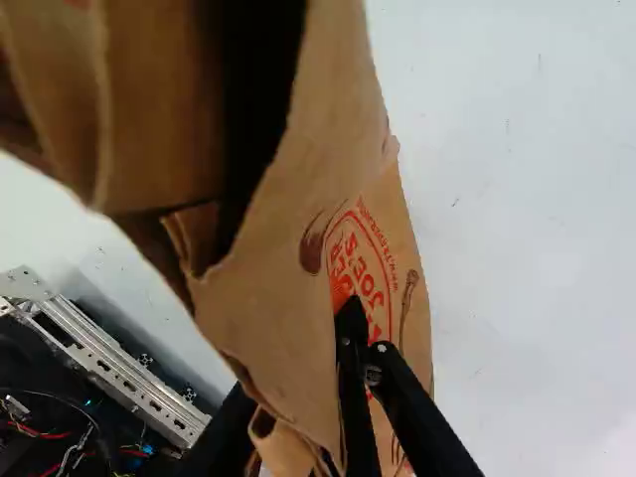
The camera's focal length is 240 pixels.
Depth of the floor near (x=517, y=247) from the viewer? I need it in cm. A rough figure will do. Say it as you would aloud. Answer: Thirty-six centimetres
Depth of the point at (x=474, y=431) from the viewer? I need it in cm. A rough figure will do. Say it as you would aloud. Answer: Forty-eight centimetres
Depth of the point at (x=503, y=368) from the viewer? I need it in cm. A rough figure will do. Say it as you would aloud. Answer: Forty-three centimetres
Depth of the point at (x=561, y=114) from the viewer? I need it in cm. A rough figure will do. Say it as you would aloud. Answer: Thirty-one centimetres
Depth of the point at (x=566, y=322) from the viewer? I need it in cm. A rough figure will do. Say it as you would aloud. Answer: Forty centimetres
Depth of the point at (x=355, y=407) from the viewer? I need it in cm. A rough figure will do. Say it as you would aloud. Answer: Ten centimetres
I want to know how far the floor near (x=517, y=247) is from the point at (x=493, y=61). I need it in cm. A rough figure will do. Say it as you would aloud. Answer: Twenty-six centimetres
